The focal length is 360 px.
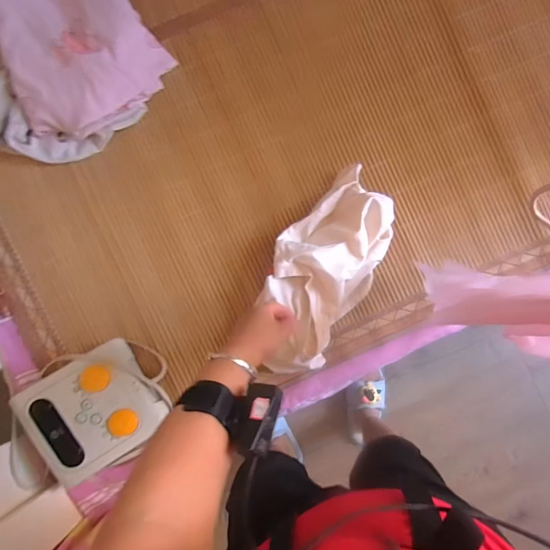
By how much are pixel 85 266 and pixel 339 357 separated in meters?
0.49

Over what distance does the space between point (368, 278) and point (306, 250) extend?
130mm

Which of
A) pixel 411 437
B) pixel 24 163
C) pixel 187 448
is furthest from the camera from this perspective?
pixel 411 437

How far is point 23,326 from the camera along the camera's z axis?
682mm

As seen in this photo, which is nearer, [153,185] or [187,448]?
[187,448]

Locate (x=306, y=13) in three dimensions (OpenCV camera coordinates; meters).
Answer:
(0.063, -0.452, 0.721)

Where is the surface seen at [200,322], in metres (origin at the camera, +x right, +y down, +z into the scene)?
(-0.132, 0.094, 0.670)

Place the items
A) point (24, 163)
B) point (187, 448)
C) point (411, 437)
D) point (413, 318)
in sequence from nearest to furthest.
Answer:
1. point (187, 448)
2. point (413, 318)
3. point (24, 163)
4. point (411, 437)

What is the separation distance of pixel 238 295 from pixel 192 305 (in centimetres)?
8.4

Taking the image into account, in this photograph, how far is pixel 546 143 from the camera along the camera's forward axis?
0.68m

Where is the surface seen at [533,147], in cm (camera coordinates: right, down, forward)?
(48.2, -22.8, 68.0)

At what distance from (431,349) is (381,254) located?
556 mm

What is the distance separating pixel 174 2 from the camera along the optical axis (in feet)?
2.45

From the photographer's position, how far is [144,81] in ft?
2.35

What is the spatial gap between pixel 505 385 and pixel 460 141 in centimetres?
78.3

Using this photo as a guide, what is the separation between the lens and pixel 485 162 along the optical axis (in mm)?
686

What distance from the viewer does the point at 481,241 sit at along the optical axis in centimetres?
66.6

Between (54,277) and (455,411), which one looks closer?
(54,277)

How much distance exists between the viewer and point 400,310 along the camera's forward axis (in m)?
0.65

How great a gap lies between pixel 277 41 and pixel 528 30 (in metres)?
0.45

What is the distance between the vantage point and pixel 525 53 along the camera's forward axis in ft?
2.27

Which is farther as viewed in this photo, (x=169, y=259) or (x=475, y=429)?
(x=475, y=429)

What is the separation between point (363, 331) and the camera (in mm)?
651
